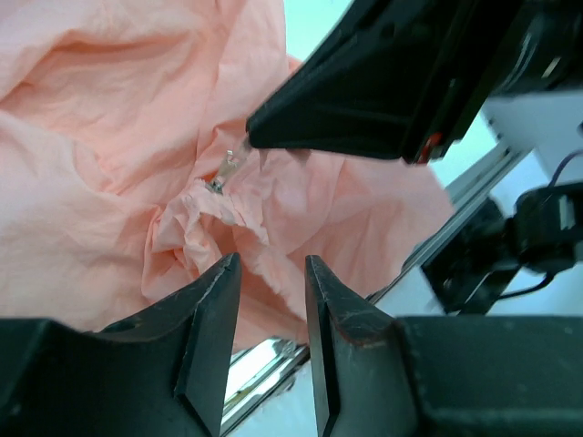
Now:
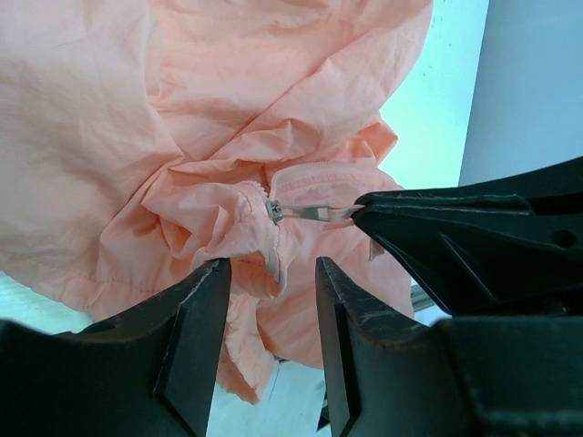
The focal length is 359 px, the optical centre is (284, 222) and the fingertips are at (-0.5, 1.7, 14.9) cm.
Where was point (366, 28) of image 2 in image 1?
[232, 18]
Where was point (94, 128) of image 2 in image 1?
[78, 230]
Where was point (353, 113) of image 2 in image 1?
[263, 83]
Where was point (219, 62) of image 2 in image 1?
[145, 129]
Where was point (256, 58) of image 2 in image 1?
[170, 107]
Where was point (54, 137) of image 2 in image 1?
[63, 251]
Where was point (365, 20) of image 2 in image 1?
[228, 12]
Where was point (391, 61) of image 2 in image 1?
[263, 25]
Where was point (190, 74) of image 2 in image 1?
[126, 152]
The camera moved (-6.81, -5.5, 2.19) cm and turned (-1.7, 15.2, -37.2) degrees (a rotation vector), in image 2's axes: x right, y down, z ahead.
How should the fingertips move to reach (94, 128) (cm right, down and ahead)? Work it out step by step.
In image 1: (78, 230)
Lens distortion: small
Without the rotation = (78, 230) rotated by (1.7, -15.2, 37.2) degrees = (-17, 32)
Disparity in x = -17 - 94 = -111 px
Pixels from centre = -17 - 284 = -301 px
Depth = (focal length * move right - pixels from centre * move ahead) / disparity = (359 * (-6.81) - (-301) * 2.19) / (-111) = (-2444.79 - (-659.19)) / (-111) = -1785.6 / (-111) = 16.1 cm
Right of the camera = (x - centre x) * depth / focal length = (94 - 284) * 16.1 / 359 = -8.5 cm
Down from the camera = (y - centre y) * depth / focal length = (128 - 222) * 16.1 / 359 = -4.2 cm
Offset = (right, down, depth) - fingertips = (-8.5, -4.2, 16.1) - (-0.5, 1.7, 14.9) = (-8.0, -5.9, 1.2) cm
Between the fingers? no
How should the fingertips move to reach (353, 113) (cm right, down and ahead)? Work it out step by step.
In image 1: (263, 83)
Lens distortion: small
Without the rotation = (263, 83) rotated by (1.7, -15.2, 37.2) degrees = (267, 55)
Disparity in x = 267 - 353 = -86 px
Pixels from centre = 267 - 284 = -17 px
Depth = (focal length * move right - pixels from centre * move ahead) / disparity = (359 * (-6.81) - (-17) * 2.19) / (-86) = (-2444.79 - (-37.23)) / (-86) = -2407.56 / (-86) = 28.0 cm
Right of the camera = (x - centre x) * depth / focal length = (353 - 284) * 28.0 / 359 = 5.4 cm
Down from the camera = (y - centre y) * depth / focal length = (113 - 222) * 28.0 / 359 = -8.5 cm
Offset = (right, down, depth) - fingertips = (5.4, -8.5, 28.0) - (-0.5, 1.7, 14.9) = (5.9, -10.2, 13.1) cm
Between the fingers? no
